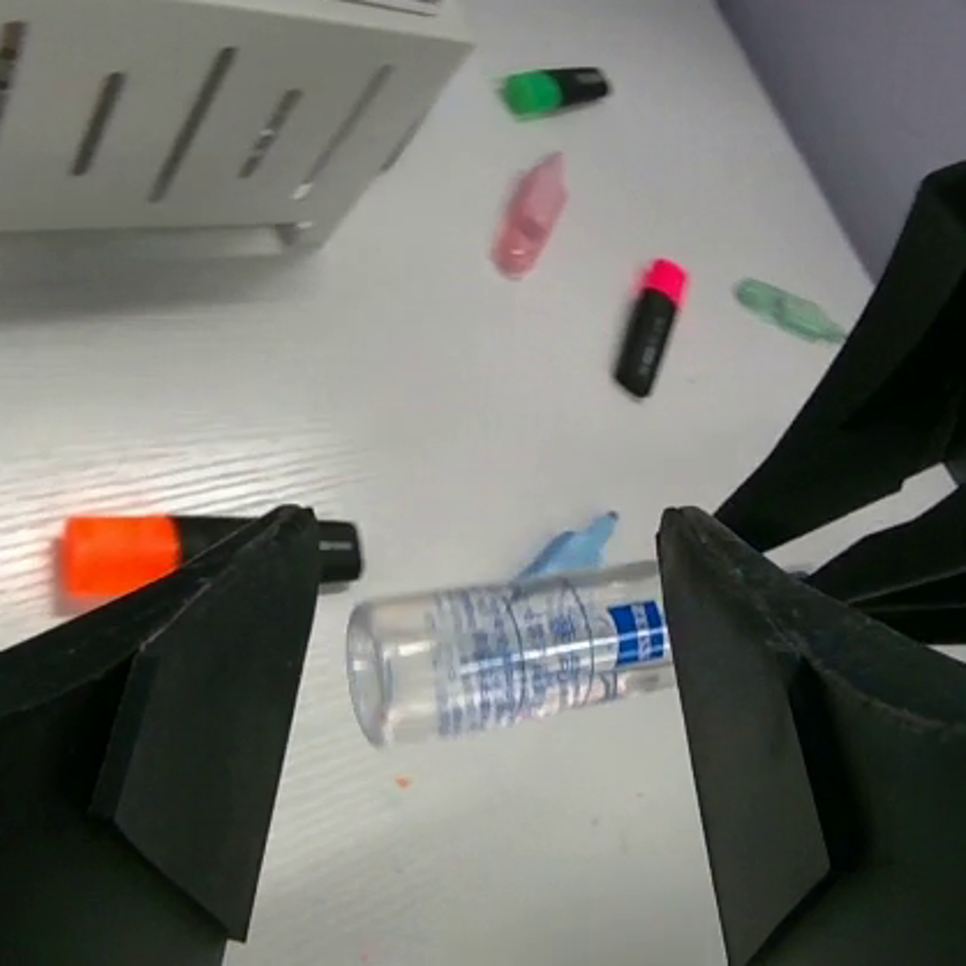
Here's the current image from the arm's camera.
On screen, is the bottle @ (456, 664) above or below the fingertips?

below

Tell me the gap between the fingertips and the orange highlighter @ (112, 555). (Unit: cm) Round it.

around 19 centimetres

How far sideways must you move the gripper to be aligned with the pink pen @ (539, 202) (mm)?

right 17 millimetres

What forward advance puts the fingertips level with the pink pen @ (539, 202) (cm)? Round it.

around 34 centimetres

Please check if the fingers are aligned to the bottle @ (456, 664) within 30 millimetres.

nope

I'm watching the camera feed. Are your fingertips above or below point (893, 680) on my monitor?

above

